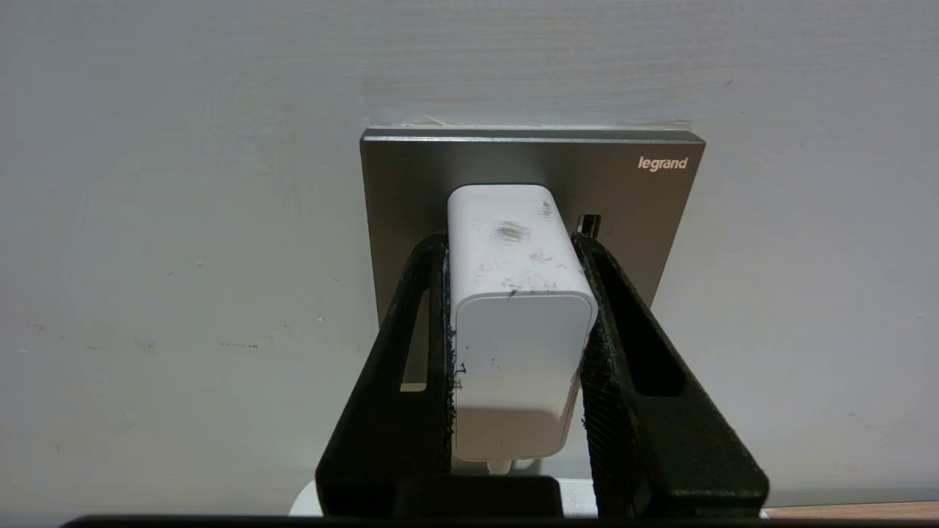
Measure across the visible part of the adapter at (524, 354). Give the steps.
Real size ≈ 7.1 cm
Edge pixels: (521, 184), (527, 459)
Size in the image = √((527 − 521)² + (459 − 184)²) = 275 px
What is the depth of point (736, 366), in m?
0.170
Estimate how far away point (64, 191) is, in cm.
12.4
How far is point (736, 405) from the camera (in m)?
0.182
